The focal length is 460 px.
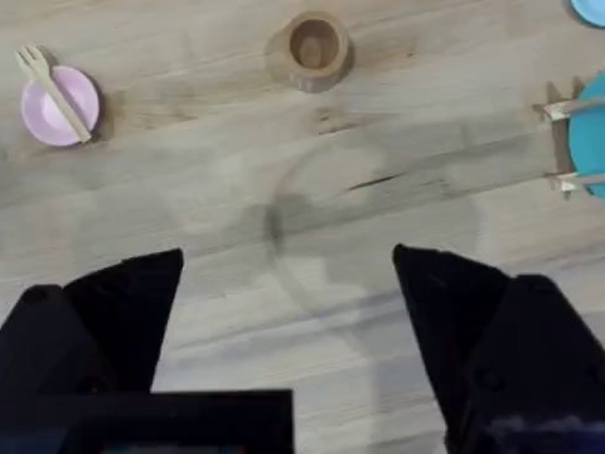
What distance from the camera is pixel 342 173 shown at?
18.16 inches

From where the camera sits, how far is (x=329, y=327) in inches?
18.54

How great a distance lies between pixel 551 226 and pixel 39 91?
0.527 m

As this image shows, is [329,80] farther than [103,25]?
No

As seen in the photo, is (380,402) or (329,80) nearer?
(329,80)

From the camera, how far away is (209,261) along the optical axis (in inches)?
18.44

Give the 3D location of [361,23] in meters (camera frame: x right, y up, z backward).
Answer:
(0.057, 0.200, -0.452)

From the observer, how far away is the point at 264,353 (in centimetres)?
47.3

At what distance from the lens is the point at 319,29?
0.411m

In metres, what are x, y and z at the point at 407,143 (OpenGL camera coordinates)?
(0.103, 0.083, -0.459)

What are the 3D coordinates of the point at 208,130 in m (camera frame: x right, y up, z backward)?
(-0.095, 0.097, -0.460)

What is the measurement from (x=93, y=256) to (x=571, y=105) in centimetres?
47.9

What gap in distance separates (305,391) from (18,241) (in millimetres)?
336

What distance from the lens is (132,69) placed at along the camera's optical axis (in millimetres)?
457

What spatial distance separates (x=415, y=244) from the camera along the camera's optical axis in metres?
0.465

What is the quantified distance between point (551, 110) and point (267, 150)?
0.271 metres

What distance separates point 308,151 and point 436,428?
308 mm

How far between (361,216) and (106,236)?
0.261 m

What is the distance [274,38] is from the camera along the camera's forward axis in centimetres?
45.4

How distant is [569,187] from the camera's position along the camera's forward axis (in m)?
0.444

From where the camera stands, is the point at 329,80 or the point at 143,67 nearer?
the point at 329,80
